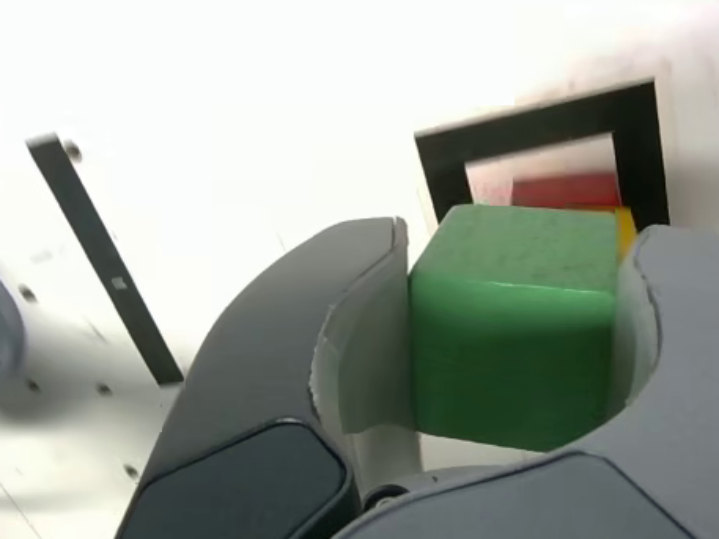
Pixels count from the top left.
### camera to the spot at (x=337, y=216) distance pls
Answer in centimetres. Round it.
approx. 29 cm

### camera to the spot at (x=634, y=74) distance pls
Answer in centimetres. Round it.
approx. 23 cm

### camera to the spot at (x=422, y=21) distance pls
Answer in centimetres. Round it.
approx. 24 cm

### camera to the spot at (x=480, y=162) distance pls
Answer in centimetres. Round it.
approx. 26 cm

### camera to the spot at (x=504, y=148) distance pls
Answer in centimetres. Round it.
approx. 25 cm

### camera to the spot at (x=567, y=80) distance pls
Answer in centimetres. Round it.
approx. 24 cm

